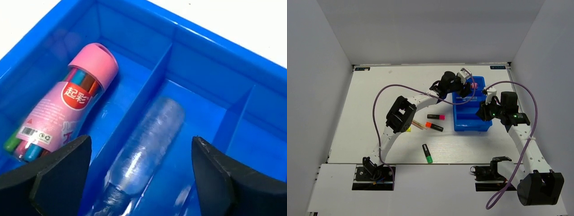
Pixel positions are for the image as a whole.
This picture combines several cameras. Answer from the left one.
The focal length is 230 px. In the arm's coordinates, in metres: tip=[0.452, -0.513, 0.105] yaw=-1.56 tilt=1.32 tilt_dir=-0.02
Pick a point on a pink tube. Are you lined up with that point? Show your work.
Pink tube: at (61, 110)
Where the gripper would land if lowered straight down: (134, 164)
Offset right in the image: about -0.064 m
Offset up in the image: about 0.036 m
Image right, in the arm's axes = (cos(yaw), sin(yaw)) = (cos(-1.56), sin(-1.56)) = (0.011, -1.000)
Image up, in the arm's axes = (-sin(yaw), cos(yaw)) = (1.000, 0.011)
Move = offset right * image right + offset up * image up = -0.064 * (0.011, -1.000) + 0.036 * (1.000, 0.011) = (0.035, 0.064) m
New position = tip + move = (0.452, -0.513) + (0.035, 0.064) = (0.487, -0.449) m
Distance to move = sqrt(0.035^2 + 0.064^2) = 0.073 m
Lined up (within 0.02 m)? 0.073 >= 0.02, so no
